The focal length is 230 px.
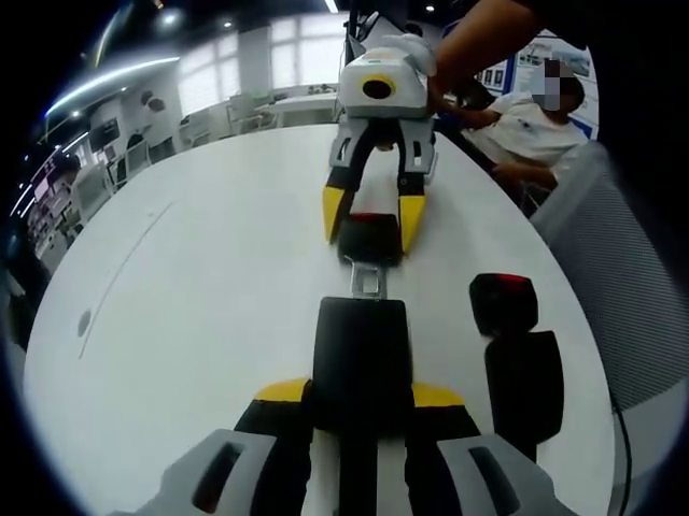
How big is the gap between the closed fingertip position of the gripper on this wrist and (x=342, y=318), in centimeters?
3.8

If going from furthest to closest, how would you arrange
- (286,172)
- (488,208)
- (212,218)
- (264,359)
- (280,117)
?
(280,117) > (286,172) > (488,208) > (212,218) > (264,359)

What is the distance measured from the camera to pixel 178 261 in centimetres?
18.5

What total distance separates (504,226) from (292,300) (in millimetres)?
255

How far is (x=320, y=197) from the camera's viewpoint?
0.258m

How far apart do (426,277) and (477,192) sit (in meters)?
0.208

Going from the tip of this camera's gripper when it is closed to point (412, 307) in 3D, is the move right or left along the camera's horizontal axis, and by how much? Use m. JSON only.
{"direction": "right", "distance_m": 0.037}

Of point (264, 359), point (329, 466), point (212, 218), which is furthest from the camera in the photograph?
point (212, 218)

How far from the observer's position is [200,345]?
131 millimetres

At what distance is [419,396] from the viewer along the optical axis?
8.8 cm

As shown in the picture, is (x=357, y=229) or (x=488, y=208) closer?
(x=357, y=229)

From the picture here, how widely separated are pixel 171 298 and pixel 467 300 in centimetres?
25.5

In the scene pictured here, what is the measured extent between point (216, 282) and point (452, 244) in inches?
8.65

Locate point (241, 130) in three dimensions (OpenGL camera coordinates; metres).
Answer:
(-1.293, 1.644, -1.943)

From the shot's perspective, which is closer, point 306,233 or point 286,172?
point 306,233

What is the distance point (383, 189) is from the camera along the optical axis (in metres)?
0.274

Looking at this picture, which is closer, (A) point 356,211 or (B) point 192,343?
(B) point 192,343

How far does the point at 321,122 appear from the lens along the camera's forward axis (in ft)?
6.061

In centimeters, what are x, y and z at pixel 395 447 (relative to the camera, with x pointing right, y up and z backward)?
(2.1, -9.3, -9.7)

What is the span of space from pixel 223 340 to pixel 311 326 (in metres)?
0.066

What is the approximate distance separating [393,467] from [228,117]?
4622 millimetres

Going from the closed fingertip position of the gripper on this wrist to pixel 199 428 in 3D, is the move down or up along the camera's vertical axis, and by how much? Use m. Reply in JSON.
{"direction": "down", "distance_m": 0.037}

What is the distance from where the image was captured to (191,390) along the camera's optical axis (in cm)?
10.8

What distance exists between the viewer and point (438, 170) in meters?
0.333

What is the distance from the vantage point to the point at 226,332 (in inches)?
5.50

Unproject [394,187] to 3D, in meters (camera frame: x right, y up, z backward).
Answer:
(0.050, 0.116, -0.279)

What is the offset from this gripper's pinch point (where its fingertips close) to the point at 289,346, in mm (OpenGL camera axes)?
(-47, 13, -21)
